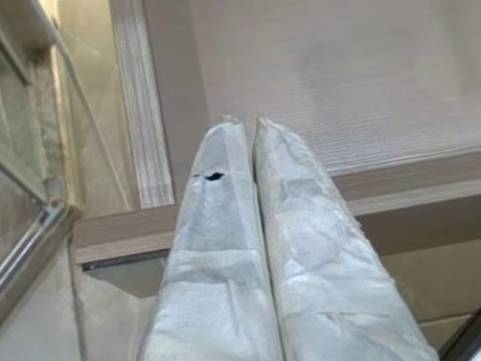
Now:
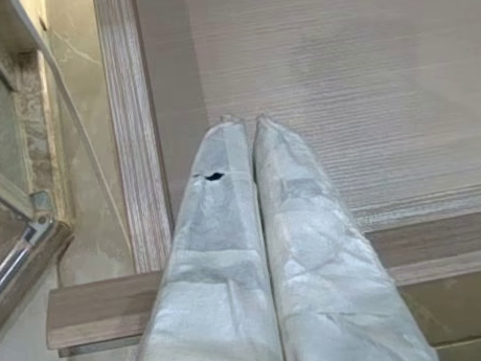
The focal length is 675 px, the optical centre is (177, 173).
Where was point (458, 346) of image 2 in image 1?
[440, 324]
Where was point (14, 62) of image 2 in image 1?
[29, 58]
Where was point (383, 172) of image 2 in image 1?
[366, 154]
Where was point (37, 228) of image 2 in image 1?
[50, 211]
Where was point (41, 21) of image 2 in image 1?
[54, 20]
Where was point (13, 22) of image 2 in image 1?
[29, 20]
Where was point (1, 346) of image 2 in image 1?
[16, 322]
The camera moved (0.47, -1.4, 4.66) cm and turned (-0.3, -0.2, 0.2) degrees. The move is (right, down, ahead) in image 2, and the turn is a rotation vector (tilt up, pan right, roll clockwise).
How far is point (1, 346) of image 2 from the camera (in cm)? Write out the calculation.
Match in image 1: (16, 322)
Lens distortion: small
Without the rotation = (16, 322) rotated by (0.3, 0.2, -0.2) degrees = (19, 319)
Shift in y = 319 - 346 = -27 px
Pixels from centre = 319 - 173 = 146 px
Depth = (focal length * move down - pixels from centre * move ahead) / shift = (675 * (-1.4) - 146 * 4.66) / (-27) = (-945 - 680.36) / (-27) = -1625.36 / (-27) = 60.2 cm
